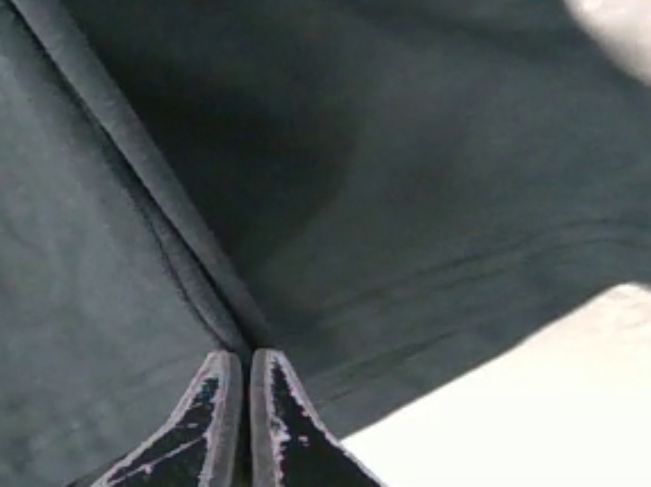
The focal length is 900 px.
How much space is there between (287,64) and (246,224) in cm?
3.9

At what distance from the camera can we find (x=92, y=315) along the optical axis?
23.0 centimetres

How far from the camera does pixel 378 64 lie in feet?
0.657

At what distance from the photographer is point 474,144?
0.200 metres

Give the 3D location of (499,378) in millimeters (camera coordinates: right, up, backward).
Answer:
(42, -33, -218)

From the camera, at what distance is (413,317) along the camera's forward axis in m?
0.213

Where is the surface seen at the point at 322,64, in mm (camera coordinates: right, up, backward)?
(-1, 40, -203)

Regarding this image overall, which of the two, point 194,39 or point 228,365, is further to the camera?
point 194,39

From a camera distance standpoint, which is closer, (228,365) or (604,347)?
(228,365)

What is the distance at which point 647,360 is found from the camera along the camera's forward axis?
0.210 m

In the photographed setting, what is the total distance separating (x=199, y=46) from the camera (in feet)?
0.674

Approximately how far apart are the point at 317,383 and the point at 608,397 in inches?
2.72

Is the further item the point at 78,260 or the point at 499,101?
the point at 78,260

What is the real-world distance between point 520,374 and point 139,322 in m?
0.095

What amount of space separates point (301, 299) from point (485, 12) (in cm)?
7.8

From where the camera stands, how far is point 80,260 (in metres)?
0.224

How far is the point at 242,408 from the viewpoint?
0.383 feet

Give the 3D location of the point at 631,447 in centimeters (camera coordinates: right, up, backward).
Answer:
(7.3, -4.9, -21.6)

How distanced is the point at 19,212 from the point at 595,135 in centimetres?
14.0

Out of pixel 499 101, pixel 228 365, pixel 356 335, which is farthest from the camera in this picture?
pixel 356 335

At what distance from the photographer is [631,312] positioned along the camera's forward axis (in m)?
0.208

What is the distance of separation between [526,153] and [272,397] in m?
0.102

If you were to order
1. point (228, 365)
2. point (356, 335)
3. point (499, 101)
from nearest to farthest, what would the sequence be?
point (228, 365)
point (499, 101)
point (356, 335)
